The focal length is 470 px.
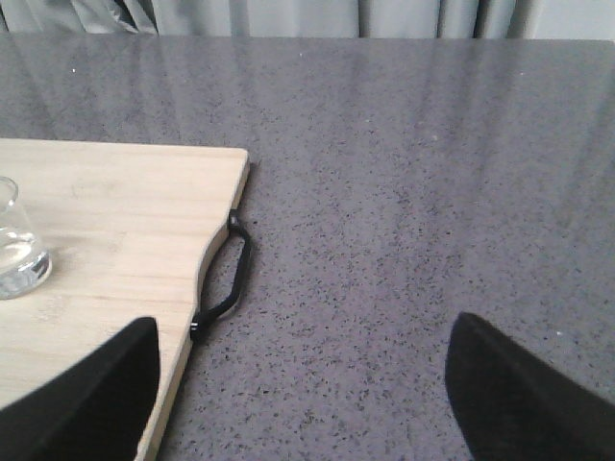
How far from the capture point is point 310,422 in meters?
0.25

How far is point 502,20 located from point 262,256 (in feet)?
1.74

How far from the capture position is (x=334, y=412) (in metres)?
0.25

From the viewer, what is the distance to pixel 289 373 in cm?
27.1

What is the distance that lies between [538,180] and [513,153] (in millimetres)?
43

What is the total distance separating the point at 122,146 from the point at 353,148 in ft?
0.69

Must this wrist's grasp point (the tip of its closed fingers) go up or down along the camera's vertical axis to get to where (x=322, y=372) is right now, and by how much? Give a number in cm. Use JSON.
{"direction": "down", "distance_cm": 5.5}

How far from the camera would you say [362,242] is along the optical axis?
0.35 meters

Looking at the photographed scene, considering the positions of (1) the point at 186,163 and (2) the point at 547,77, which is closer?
(1) the point at 186,163

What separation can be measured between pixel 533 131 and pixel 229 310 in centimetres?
35.4

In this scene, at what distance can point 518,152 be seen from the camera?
1.456 feet

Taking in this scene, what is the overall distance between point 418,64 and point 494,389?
56.7 centimetres

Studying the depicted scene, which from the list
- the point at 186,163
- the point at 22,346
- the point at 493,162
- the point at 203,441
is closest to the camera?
the point at 203,441

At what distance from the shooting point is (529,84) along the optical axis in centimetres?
55.3

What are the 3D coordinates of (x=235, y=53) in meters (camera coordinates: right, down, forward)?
(-0.102, -0.226, 0.638)

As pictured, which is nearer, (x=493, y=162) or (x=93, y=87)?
(x=493, y=162)

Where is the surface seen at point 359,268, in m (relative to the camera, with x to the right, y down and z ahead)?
(0.034, 0.034, 0.333)

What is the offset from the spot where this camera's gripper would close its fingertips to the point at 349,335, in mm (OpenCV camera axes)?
(23, 39, 173)

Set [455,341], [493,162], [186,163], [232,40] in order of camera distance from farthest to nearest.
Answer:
[232,40], [493,162], [186,163], [455,341]

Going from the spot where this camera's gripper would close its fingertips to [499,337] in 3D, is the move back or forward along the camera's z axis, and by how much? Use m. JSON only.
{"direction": "back", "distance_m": 0.018}

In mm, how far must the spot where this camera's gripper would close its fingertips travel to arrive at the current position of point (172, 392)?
161

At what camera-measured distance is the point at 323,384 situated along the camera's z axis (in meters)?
0.27

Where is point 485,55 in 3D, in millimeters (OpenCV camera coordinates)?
(229, -217, 621)

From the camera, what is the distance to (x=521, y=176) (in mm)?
416

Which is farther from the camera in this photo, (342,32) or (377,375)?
(342,32)

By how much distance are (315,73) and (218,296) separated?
0.36m

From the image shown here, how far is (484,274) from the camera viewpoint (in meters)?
0.33
